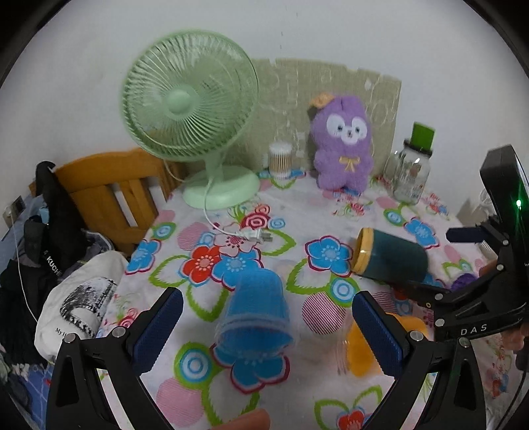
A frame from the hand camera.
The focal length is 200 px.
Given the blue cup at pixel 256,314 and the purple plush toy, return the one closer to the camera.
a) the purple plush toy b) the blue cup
b
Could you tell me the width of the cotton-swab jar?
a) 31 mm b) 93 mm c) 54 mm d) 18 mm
c
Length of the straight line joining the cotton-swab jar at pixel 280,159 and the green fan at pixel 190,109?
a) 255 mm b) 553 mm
a
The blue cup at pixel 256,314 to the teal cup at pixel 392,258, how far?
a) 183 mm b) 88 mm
a
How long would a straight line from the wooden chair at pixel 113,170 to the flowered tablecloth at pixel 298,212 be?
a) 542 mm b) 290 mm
a
